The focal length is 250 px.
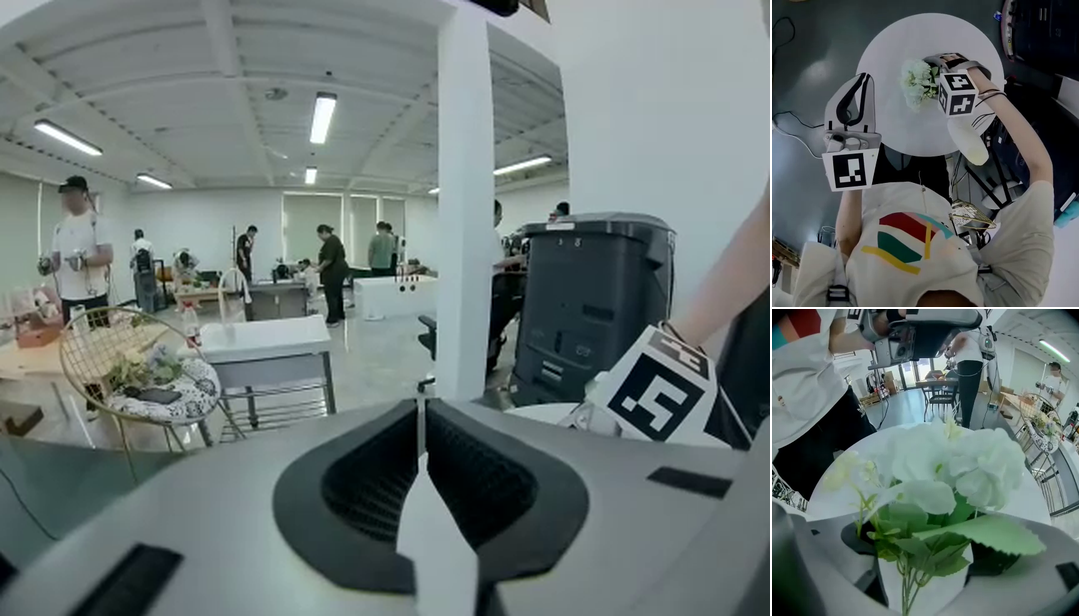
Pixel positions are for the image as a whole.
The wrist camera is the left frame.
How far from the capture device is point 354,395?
2.070m

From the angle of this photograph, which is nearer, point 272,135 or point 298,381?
point 298,381

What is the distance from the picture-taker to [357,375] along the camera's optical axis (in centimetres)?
239.0

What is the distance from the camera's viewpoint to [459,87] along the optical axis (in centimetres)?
98.6

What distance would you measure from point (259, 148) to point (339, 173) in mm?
1631

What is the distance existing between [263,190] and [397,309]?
368.3 cm

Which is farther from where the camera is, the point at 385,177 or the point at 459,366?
the point at 385,177

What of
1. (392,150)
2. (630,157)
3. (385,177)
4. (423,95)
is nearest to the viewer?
(630,157)

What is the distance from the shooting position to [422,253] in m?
4.848

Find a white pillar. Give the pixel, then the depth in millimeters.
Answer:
[465, 197], 1121 millimeters

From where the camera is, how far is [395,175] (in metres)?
4.532

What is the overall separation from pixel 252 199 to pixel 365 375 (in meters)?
4.465

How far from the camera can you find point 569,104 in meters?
1.165

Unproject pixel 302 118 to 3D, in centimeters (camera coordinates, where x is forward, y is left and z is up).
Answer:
(265.1, 112.5, 235.6)

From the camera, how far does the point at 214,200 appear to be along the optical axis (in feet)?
14.817

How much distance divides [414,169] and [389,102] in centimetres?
222.6

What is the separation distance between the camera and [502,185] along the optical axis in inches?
172.85

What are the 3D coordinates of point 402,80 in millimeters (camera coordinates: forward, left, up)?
(1909, -104, 2240)
